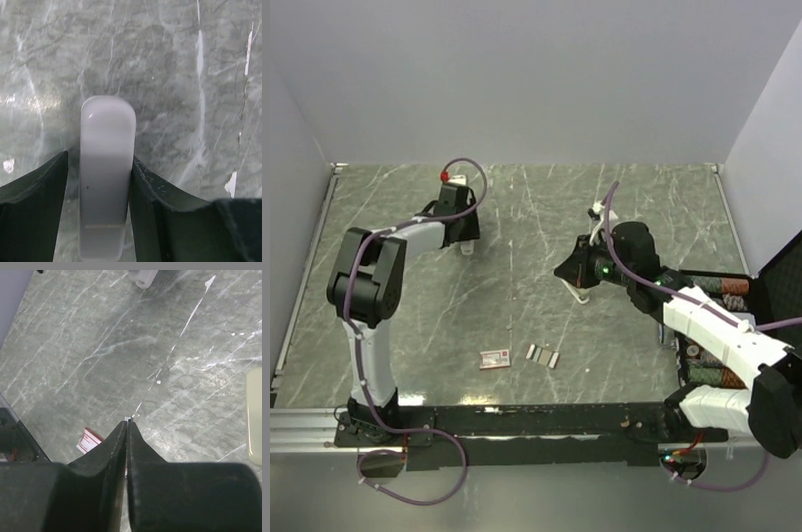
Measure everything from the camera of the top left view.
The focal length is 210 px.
my fingertips and the stapler seen at <106, 163>: how far apart?
=> Close to 3.8 cm.
